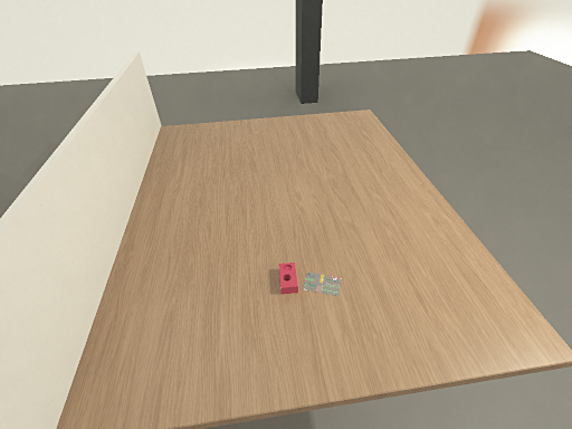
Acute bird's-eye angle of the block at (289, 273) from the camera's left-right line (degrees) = 85
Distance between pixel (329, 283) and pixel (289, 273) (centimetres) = 10
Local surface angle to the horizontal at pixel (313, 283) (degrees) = 0
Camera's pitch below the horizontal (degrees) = 41
